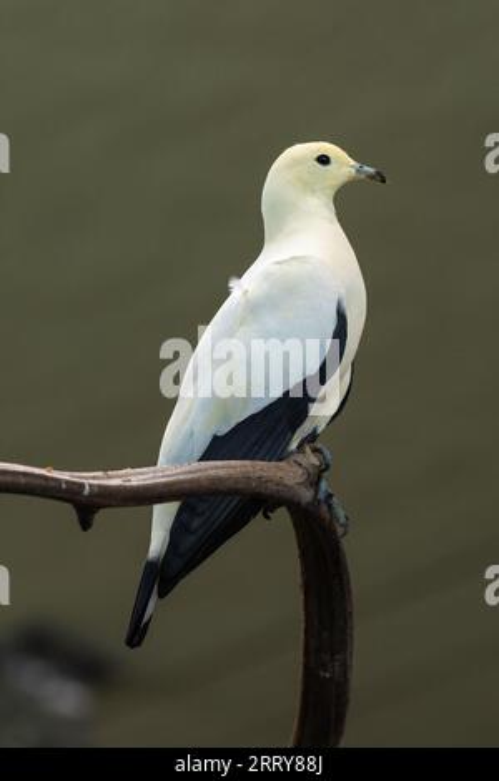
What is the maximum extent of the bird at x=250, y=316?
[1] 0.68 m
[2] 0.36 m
[2] 0.36 m
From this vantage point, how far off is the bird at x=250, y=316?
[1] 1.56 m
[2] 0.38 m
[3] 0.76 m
[1] 1.56 m
